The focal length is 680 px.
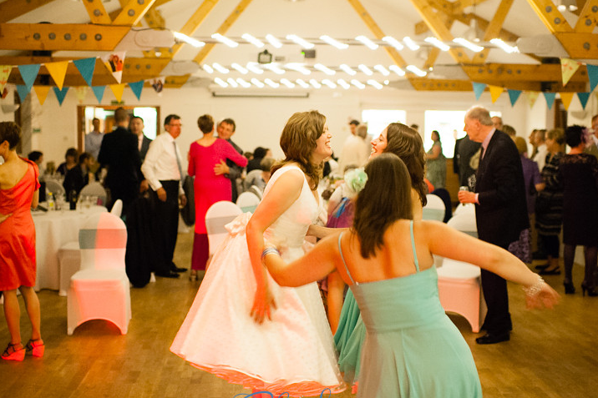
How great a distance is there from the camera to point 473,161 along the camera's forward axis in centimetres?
675

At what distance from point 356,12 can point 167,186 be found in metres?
10.1

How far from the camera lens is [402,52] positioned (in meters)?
15.7

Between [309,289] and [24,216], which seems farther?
[24,216]

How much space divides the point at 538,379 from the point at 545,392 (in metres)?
0.23

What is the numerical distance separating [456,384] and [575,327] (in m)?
3.52

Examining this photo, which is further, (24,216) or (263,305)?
(24,216)

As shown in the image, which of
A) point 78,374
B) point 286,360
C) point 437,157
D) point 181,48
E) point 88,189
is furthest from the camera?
point 181,48

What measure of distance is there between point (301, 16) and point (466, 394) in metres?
14.5

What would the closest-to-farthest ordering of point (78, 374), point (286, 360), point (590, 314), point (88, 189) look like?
point (286, 360) < point (78, 374) < point (590, 314) < point (88, 189)

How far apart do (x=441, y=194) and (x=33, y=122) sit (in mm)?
10507

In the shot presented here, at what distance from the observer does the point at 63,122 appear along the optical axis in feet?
50.7

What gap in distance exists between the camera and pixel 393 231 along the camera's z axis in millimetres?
1989

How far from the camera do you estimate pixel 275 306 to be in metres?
2.50

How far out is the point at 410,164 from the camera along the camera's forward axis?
119 inches

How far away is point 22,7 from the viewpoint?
9529mm

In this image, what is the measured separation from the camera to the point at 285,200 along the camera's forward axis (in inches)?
97.2

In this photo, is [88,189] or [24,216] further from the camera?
[88,189]

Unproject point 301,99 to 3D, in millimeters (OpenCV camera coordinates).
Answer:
(47, -2289, 15739)

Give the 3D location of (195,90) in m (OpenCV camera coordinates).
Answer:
(-2.35, -2.47, 15.55)

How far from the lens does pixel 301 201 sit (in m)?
2.59

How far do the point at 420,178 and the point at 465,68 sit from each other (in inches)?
294

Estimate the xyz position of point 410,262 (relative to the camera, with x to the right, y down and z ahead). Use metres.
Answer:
(0.32, 0.18, 1.99)
